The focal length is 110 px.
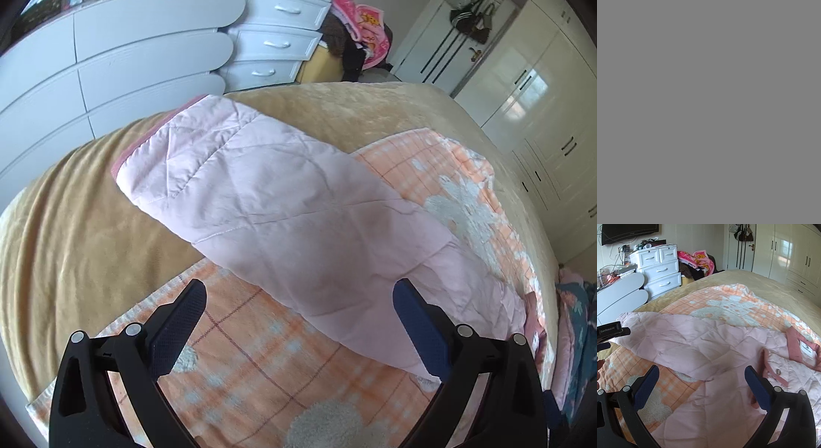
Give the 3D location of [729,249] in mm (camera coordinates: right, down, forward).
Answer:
(640, -2444, 2220)

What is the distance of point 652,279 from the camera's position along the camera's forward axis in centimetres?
94.3

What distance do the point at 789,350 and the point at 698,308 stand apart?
0.35m

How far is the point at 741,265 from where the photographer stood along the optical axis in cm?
237.6

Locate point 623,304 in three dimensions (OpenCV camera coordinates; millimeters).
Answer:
(-807, -309, 725)

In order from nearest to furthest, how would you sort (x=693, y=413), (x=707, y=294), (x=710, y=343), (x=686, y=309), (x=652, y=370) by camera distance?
(x=652, y=370)
(x=693, y=413)
(x=710, y=343)
(x=686, y=309)
(x=707, y=294)

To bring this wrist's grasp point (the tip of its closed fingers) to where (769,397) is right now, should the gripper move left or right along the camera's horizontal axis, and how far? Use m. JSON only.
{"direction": "right", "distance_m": 0.052}

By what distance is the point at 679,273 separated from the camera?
3.931ft

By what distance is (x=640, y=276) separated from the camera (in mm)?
741

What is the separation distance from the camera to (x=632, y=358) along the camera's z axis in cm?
22.6

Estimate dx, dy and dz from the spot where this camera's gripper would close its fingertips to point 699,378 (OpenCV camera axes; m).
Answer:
(-0.011, 0.051, 0.077)

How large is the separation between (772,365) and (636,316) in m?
0.43

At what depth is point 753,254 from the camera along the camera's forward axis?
1.92 meters

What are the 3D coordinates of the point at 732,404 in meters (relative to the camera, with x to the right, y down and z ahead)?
(0.045, 0.124, 0.160)

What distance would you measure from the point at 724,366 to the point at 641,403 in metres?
0.17

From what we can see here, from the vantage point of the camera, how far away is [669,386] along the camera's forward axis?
19.8 cm

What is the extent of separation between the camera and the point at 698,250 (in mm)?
1634

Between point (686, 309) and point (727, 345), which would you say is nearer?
point (727, 345)

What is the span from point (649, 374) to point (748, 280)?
964 millimetres

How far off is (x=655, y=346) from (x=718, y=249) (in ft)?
10.02

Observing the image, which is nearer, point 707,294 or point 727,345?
point 727,345

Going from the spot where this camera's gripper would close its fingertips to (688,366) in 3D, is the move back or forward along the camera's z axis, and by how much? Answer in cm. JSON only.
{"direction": "forward", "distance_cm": 7.1}

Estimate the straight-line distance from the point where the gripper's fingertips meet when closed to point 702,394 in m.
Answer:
0.09

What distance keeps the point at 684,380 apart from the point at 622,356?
200mm

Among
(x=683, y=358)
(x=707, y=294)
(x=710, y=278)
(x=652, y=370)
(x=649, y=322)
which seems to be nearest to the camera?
(x=652, y=370)

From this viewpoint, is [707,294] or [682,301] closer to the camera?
[682,301]

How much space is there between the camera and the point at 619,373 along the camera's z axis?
188 mm
